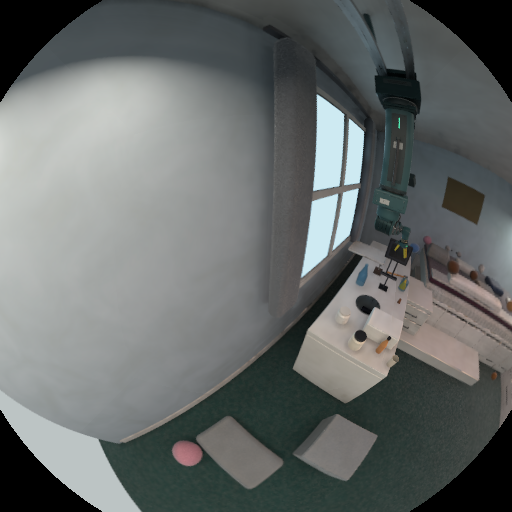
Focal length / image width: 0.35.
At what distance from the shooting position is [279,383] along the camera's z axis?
150.1 centimetres

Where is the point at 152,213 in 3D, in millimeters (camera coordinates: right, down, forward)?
(-367, -151, 553)

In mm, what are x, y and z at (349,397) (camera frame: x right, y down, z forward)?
(862, 1305, 1134)

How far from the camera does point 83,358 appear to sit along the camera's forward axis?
17.61 inches

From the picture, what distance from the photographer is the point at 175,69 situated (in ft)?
1.108

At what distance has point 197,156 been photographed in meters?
0.584

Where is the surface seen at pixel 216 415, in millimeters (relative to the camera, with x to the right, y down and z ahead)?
(-370, 1496, 1188)

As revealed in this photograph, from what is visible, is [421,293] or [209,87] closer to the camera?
[209,87]

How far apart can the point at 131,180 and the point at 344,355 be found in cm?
152.4

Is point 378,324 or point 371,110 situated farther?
point 371,110

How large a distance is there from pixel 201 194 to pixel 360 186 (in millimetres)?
2022

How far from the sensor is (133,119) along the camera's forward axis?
35.6 centimetres

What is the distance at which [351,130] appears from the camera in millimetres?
1246

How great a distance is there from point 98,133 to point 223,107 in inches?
19.04

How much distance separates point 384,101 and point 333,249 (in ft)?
5.261

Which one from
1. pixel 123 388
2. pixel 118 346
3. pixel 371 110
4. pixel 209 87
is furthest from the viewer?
pixel 371 110

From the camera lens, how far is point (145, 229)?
21.85 inches

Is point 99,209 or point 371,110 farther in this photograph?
point 371,110

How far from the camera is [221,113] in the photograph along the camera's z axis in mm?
557

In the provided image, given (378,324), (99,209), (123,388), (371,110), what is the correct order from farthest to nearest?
1. (371,110)
2. (378,324)
3. (123,388)
4. (99,209)

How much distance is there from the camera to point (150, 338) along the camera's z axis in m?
0.718

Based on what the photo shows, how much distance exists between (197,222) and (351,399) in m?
1.898

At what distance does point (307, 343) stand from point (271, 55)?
195.4cm
